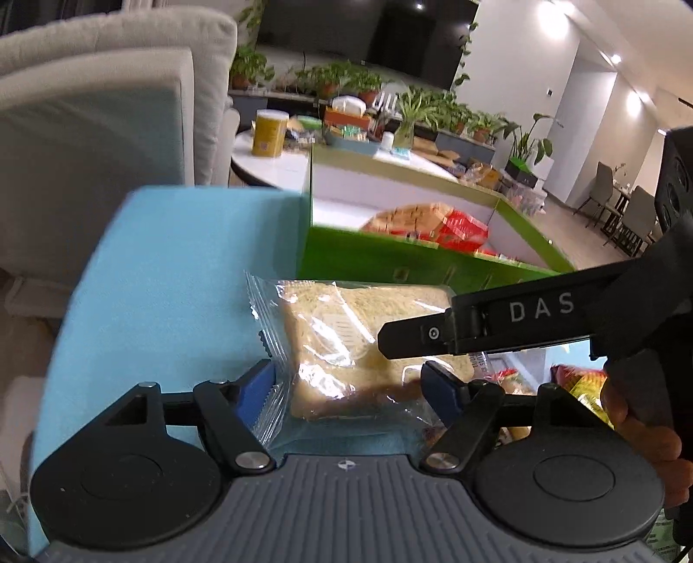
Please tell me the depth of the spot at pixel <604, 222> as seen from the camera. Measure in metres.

It's 3.496 metres away.

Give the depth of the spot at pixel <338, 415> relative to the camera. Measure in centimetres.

The camera is 12.8 centimetres from the spot at pixel <338, 415>.

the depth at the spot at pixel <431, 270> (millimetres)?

That's 214 millimetres.

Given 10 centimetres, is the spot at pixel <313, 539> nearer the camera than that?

yes

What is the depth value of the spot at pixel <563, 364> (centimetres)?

24.9 centimetres, roughly.

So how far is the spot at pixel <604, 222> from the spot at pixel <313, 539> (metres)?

I'd say 5.173 metres.

